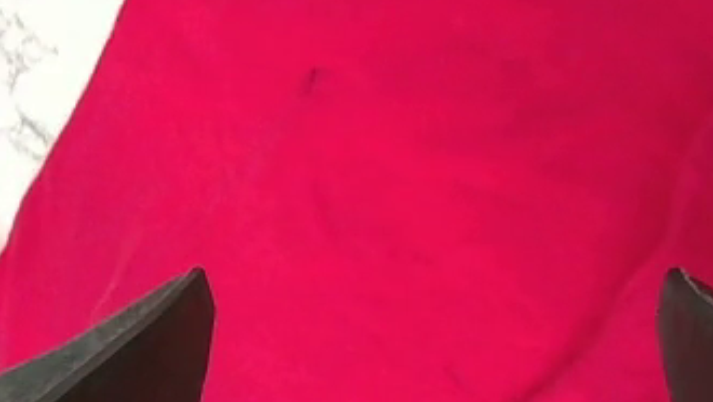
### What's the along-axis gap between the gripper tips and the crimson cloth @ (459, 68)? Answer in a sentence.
Moving straight along its axis, the tool tip reaches the level of the crimson cloth @ (459, 68) after 139 millimetres.

